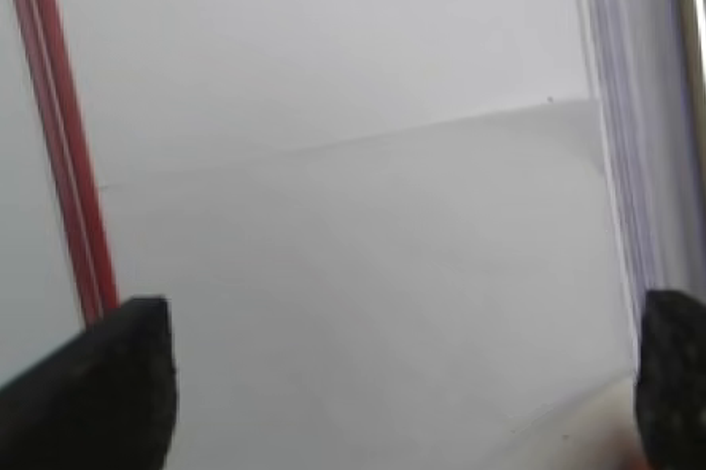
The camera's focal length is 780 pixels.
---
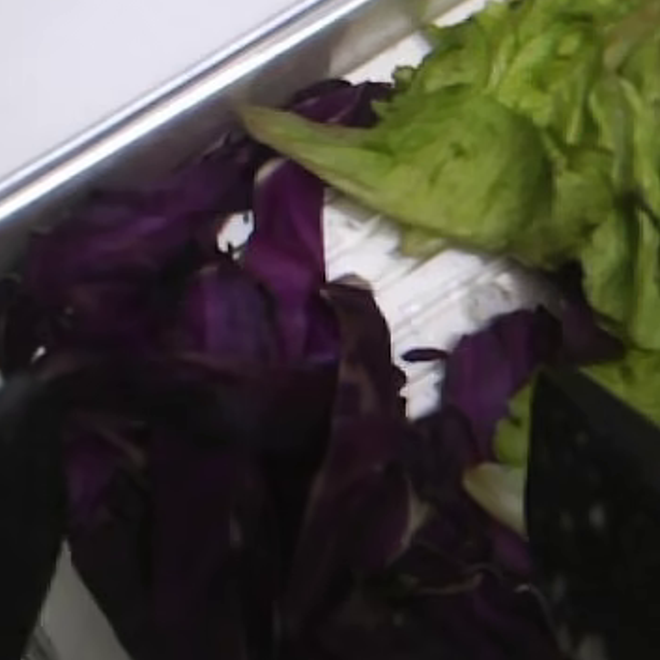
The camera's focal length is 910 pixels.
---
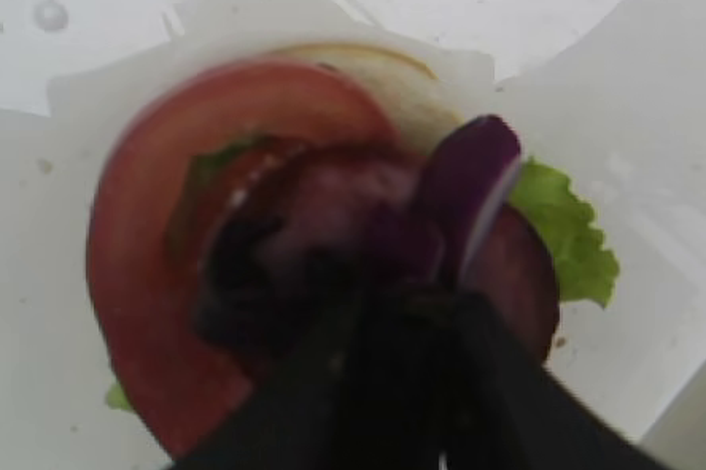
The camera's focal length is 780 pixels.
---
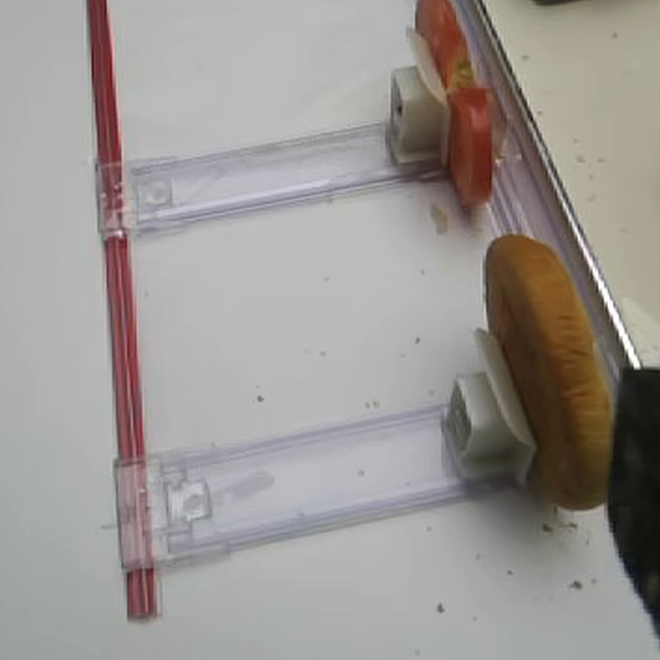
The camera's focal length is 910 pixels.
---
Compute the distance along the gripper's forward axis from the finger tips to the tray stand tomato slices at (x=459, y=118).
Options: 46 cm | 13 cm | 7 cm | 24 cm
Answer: 24 cm
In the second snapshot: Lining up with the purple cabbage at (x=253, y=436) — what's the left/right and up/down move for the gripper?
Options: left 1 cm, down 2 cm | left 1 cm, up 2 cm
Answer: left 1 cm, down 2 cm
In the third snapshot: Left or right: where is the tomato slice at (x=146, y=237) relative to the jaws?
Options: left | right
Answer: left
